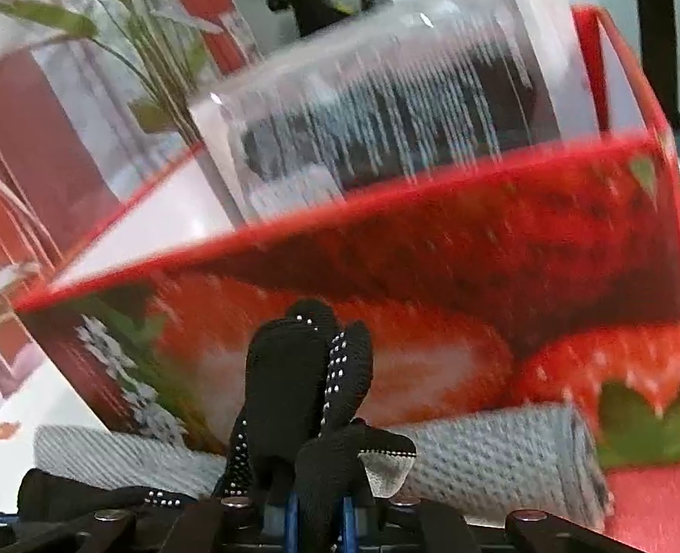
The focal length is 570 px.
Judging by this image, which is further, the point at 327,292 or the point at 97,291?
the point at 97,291

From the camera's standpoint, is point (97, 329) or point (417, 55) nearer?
point (97, 329)

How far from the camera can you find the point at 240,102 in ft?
1.263

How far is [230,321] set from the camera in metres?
0.214

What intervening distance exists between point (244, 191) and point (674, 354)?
12.37 inches

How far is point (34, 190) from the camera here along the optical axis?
584mm

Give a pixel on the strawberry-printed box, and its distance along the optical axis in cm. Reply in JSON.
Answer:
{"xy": [502, 279], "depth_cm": 16.3}

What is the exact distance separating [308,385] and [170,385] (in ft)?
0.470

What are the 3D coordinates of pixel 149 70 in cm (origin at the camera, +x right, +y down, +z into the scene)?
(-25.8, -28.9, 73.4)

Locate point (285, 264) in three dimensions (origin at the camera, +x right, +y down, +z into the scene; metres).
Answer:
(-0.018, -0.004, 0.188)

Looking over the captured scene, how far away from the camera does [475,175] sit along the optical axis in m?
0.148

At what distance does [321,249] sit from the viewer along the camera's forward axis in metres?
0.180

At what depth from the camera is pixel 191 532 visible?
0.080 m

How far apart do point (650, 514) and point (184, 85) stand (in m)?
0.783

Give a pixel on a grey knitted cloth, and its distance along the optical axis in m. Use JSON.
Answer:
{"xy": [502, 472], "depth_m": 0.167}

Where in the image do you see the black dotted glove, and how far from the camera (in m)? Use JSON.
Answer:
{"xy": [305, 395], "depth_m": 0.134}

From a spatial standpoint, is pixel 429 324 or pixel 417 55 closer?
pixel 429 324

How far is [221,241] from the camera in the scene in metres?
0.194

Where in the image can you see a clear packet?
(394, 86)

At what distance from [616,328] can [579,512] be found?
0.064 metres

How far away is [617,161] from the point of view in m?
0.130
